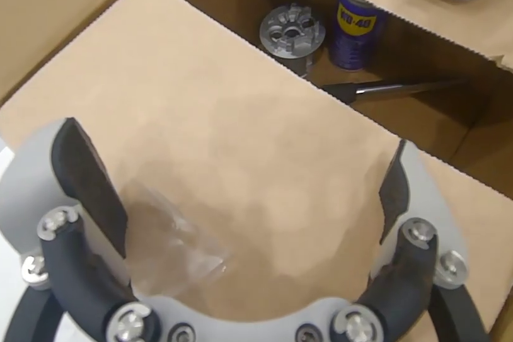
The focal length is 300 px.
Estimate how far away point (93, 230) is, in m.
0.080
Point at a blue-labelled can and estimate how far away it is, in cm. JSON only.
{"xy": [360, 21], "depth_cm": 22.9}
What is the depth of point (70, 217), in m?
0.075
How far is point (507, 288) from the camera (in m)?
0.106
